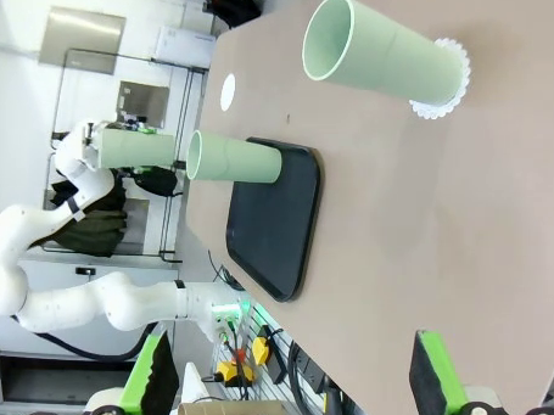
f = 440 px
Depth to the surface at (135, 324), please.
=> 109.6 centimeters from the camera.
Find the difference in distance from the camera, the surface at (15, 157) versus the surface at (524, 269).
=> The surface at (15, 157) is 356.3 centimeters farther back.
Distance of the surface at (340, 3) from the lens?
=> Depth: 39.6 centimeters.
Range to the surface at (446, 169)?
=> Roughly 45.6 centimeters from the viewpoint.
